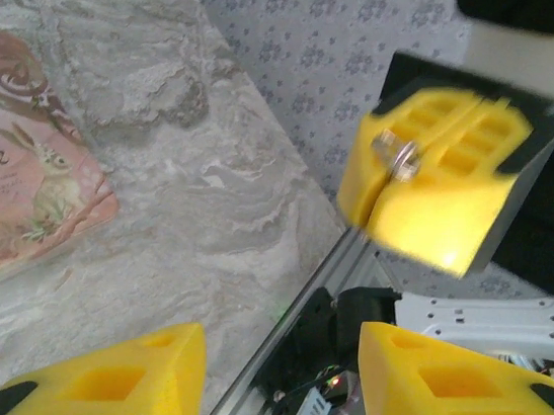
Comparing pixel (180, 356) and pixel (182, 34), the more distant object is pixel (182, 34).
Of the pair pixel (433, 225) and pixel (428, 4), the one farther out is pixel (428, 4).
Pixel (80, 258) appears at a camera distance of 0.380 m.
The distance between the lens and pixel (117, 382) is 0.073 m.
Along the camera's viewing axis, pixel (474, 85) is 0.152 m out.
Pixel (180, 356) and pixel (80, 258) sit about 0.350 m from each other.
